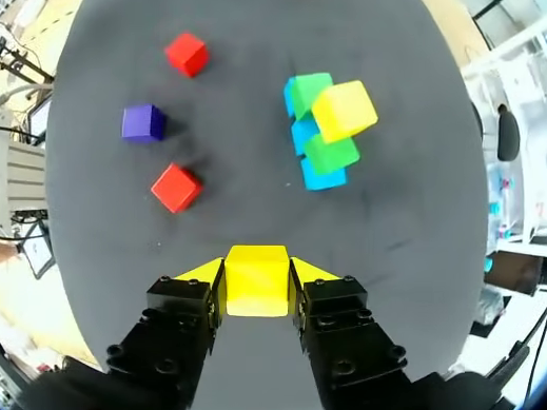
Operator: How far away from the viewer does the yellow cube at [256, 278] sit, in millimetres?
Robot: 98 millimetres.
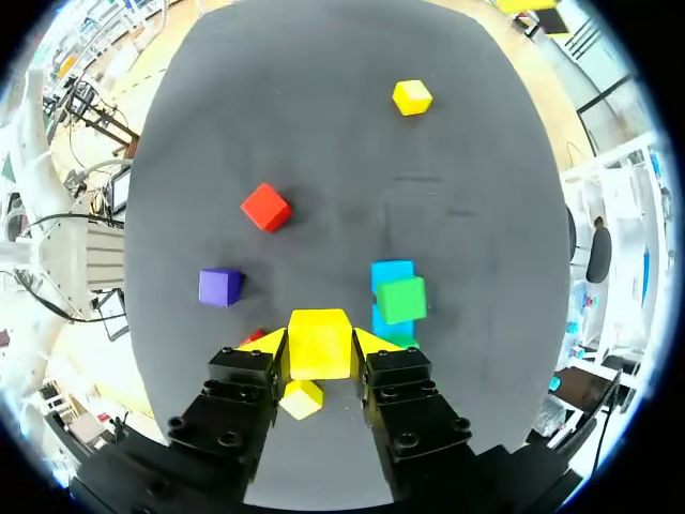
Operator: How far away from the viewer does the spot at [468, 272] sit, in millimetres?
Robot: 207 millimetres.
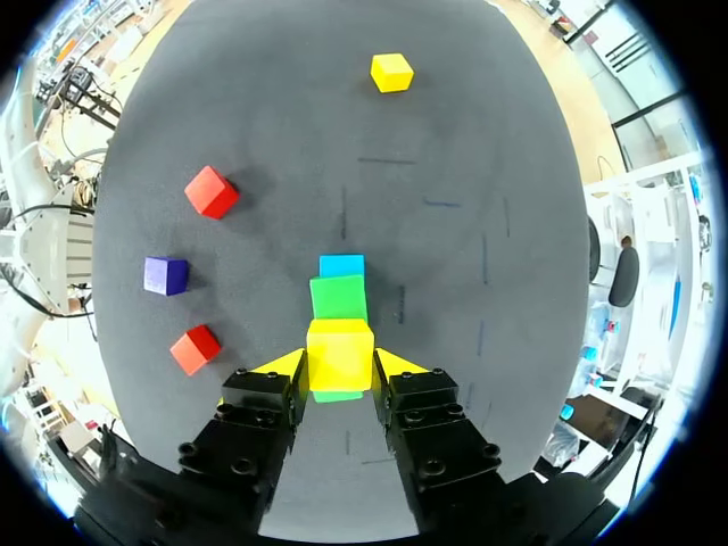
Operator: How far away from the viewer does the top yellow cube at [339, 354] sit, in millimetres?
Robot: 98 millimetres.
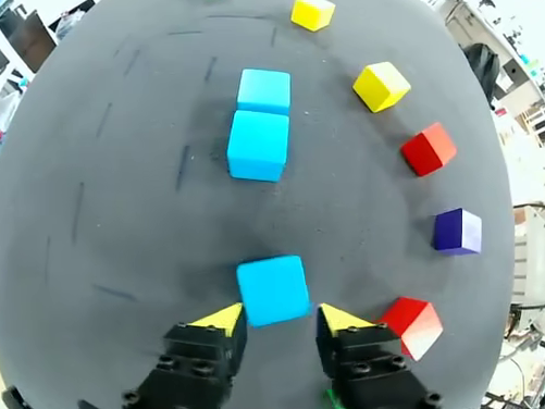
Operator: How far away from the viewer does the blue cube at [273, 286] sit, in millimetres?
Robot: 101 millimetres.
